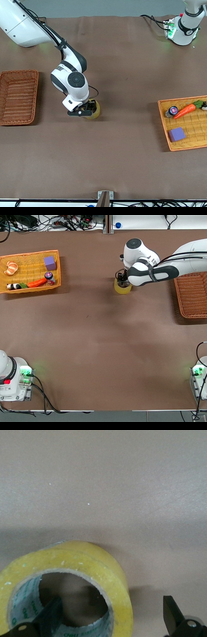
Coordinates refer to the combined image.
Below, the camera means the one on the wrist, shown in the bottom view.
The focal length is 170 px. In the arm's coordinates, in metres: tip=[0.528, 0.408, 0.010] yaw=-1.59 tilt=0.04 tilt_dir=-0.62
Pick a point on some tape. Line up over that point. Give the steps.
Tape: pixel (88, 563)
Where the gripper would land: (112, 599)
Gap right in the picture ≈ -0.015 m
Gap up in the picture ≈ 0.044 m
Picture right, in the arm's axes = (cos(yaw), sin(yaw)) = (cos(-1.59), sin(-1.59)) = (-0.019, -1.000)
Picture up, in the arm's axes = (-sin(yaw), cos(yaw)) = (1.000, -0.019)
Move = gap right × picture right + gap up × picture up = -0.015 × (-0.019, -1.000) + 0.044 × (1.000, -0.019) = (0.044, 0.014) m
New position = tip + move = (0.528, 0.408) + (0.044, 0.014) = (0.572, 0.422) m
Length of the move = √(0.044² + 0.014²) = 0.046 m
Lined up already (within 0.02 m)? 0.046 ≥ 0.02, so no
